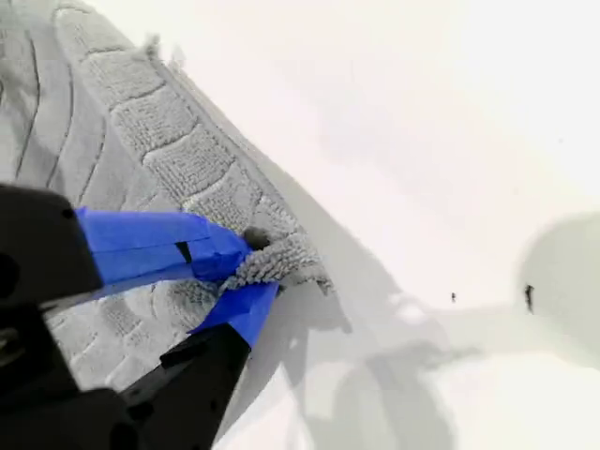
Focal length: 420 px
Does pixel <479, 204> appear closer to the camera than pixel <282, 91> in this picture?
yes
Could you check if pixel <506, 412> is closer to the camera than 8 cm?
no
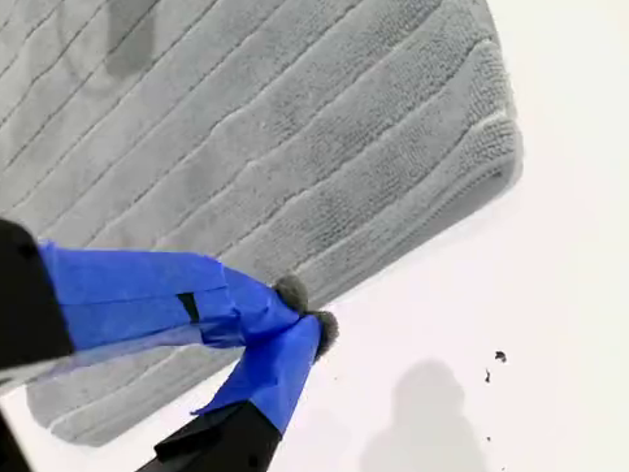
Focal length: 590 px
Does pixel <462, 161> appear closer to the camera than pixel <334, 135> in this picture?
yes
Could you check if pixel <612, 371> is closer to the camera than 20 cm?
yes
